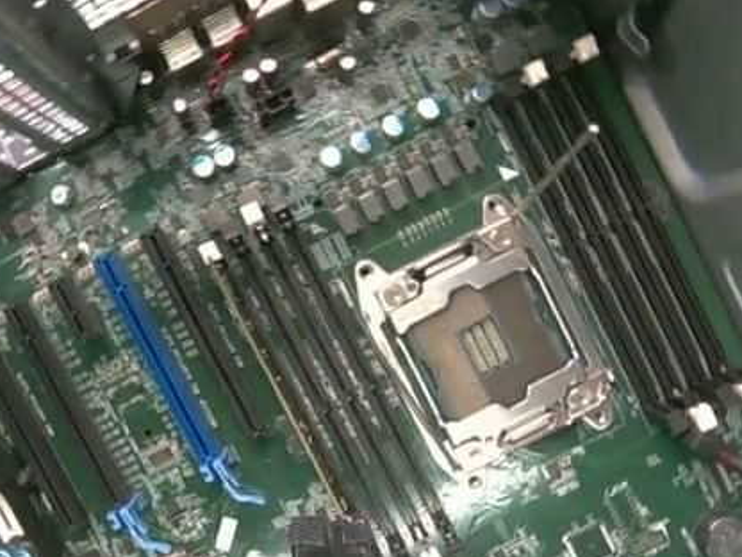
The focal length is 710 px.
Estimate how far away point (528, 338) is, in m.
0.275
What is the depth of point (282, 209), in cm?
25.9
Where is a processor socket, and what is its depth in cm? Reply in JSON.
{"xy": [477, 327], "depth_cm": 27.6}
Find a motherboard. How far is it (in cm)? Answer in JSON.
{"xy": [379, 274], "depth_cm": 27.6}
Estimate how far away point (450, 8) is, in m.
0.271
